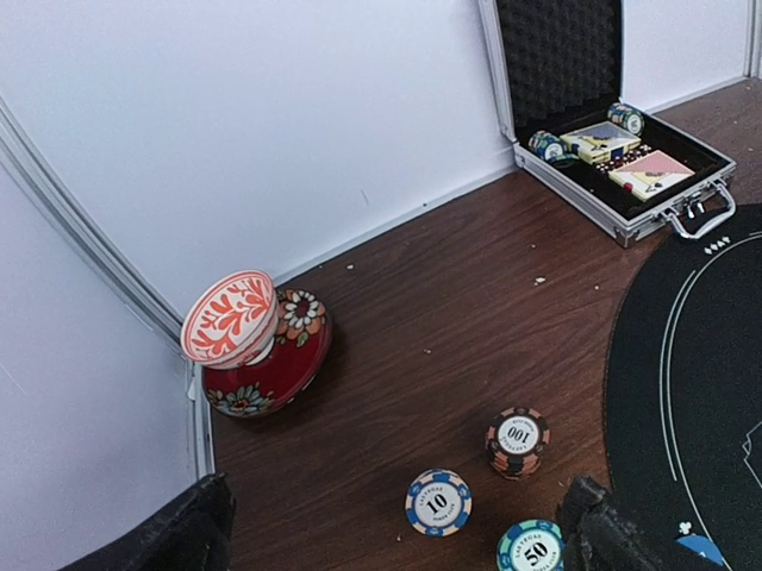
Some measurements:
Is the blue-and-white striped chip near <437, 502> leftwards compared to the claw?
no
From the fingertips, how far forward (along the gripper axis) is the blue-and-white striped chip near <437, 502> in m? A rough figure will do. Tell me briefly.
Looks like 0.08 m.
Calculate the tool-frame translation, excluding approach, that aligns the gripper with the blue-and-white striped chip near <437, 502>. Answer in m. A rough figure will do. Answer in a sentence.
You'd move 0.03 m right and 0.11 m down.
